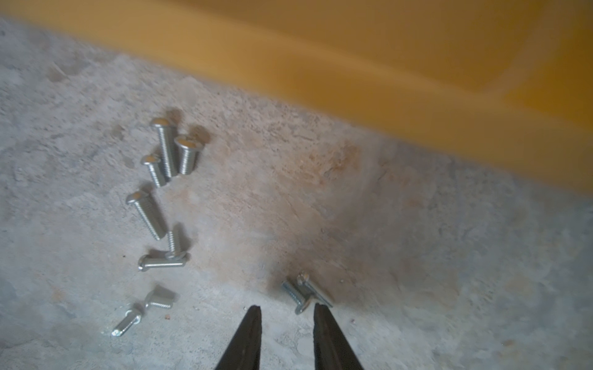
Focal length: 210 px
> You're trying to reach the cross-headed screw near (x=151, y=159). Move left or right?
With respect to the fingers, the cross-headed screw near (x=151, y=159) is located on the left.
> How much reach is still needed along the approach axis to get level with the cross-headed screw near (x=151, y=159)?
Along the tool axis, the cross-headed screw near (x=151, y=159) sits beyond the tool tip by 1.1 in.
